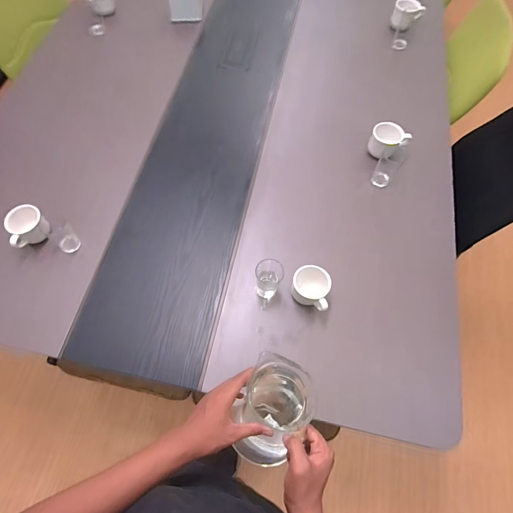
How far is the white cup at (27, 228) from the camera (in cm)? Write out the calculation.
Edge pixels: (3, 225), (50, 225)
Actual size ≈ 12.6 cm
Size in the image = 50 − 3 = 47 px
Focal length ≈ 310 px
Distance = focal length × actual size ÷ size in the image = 310 × 12.6 ÷ 47 = 83.1 cm
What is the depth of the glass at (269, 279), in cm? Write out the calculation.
Edge pixels: (269, 258), (269, 300)
Actual size ≈ 10.3 cm
Size in the image = 300 − 258 = 42 px
Distance = focal length × actual size ÷ size in the image = 310 × 10.3 ÷ 42 = 76.0 cm
